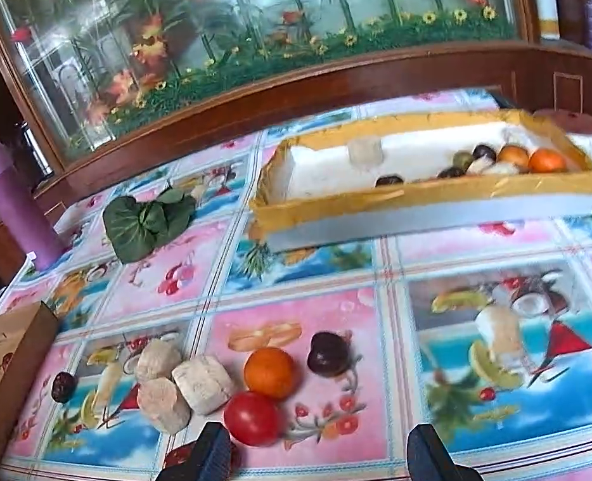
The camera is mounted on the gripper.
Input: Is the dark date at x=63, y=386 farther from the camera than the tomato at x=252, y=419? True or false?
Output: true
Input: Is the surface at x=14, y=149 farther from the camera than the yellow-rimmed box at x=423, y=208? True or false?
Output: true
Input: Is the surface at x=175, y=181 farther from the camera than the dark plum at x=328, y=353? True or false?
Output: true
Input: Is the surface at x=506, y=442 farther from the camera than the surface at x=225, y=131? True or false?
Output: false
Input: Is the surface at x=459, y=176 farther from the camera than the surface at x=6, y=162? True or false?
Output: false
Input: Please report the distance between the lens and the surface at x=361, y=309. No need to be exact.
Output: approx. 26 centimeters
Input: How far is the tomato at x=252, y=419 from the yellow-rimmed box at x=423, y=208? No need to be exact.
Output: approx. 20 centimeters
